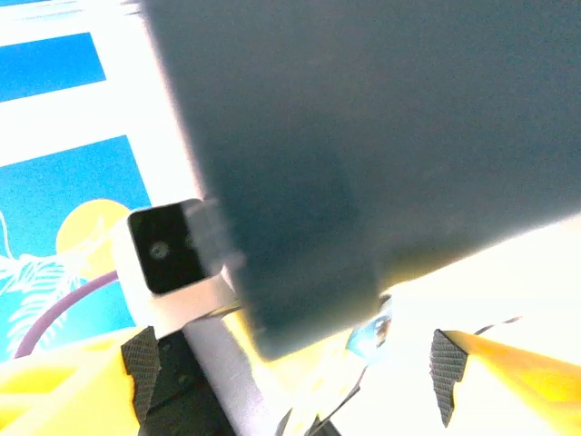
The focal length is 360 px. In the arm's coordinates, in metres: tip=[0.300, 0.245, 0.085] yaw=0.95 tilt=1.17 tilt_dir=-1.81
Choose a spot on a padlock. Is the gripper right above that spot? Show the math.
Padlock: at (373, 334)
Going straight down, the gripper lands at: (500, 253)
Offset right in the picture ≈ 0.001 m
Offset up in the picture ≈ -0.017 m
Picture right, in the arm's axes = (cos(yaw), sin(yaw)) = (cos(0.95), sin(0.95)) = (0.582, 0.813)
Picture up, in the arm's axes = (-sin(yaw), cos(yaw)) = (-0.813, 0.582)
Move = offset right × picture right + offset up × picture up = 0.001 × (0.582, 0.813) + (-0.017) × (-0.813, 0.582) = (0.014, -0.009) m
Goal = tip + move = (0.300, 0.245) + (0.014, -0.009) = (0.314, 0.236) m
Length of the move = √(0.014² + (-0.009)²) = 0.017 m
Lined up (within 0.02 m)? 0.017 < 0.02, so yes
